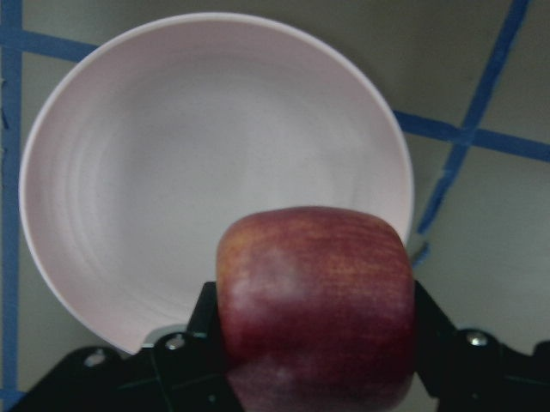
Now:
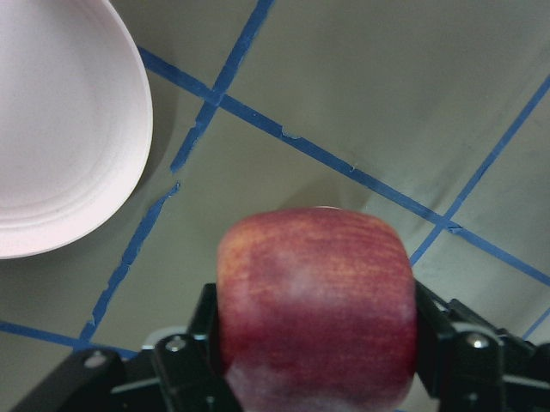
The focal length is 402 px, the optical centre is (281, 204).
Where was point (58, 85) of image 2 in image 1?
[295, 171]
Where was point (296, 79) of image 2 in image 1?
out of view
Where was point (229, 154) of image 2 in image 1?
[487, 198]
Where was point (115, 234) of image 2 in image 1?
hidden
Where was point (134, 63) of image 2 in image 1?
[386, 128]
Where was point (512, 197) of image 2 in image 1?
out of view
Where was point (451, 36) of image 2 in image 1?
out of view
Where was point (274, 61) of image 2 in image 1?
[536, 71]
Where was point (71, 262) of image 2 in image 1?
hidden
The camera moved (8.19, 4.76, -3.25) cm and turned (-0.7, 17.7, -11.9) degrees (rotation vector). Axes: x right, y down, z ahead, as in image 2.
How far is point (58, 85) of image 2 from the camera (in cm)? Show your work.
In image 1: (295, 171)
Lens distortion: small
With the camera's turn undone = (295, 171) rotated by (0.7, -17.7, 11.9) degrees = (176, 155)
Disparity in x = 176 - 58 = 118 px
Pixels from centre = 176 - 281 = -105 px
Depth = (focal length · move right - pixels from centre · move ahead) / disparity = (402 · 8.19 - (-105) · (-3.25)) / 118 = (3292.38 - 341.25) / 118 = 2951.13 / 118 = 25.0 cm
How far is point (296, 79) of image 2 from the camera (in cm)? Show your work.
In image 1: out of view, so can't triangulate
Depth ≈ 28.6 cm
